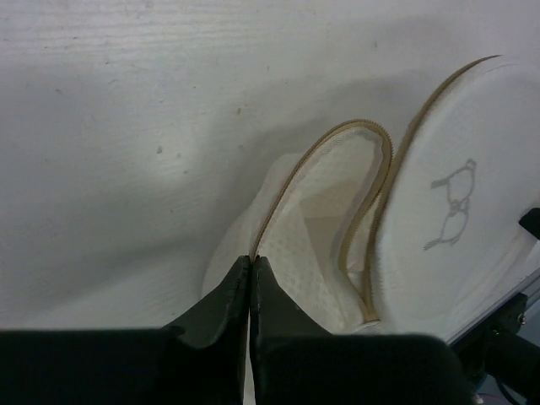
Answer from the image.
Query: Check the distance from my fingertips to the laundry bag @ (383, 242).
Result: about 6.7 cm
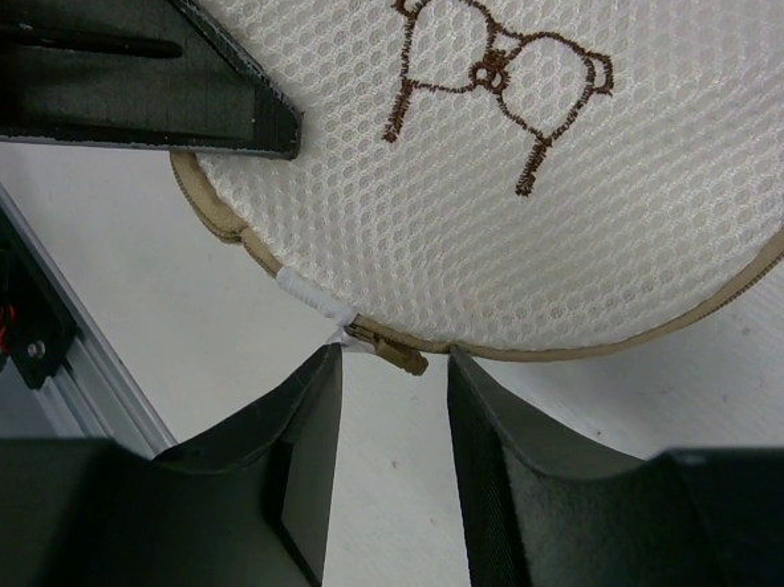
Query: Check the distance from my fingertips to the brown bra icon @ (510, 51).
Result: about 8.1 cm
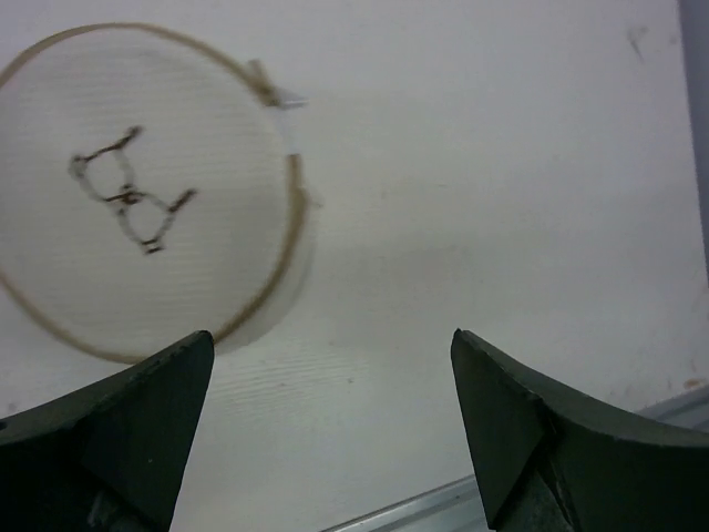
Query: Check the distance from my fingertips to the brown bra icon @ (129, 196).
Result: about 23.5 cm
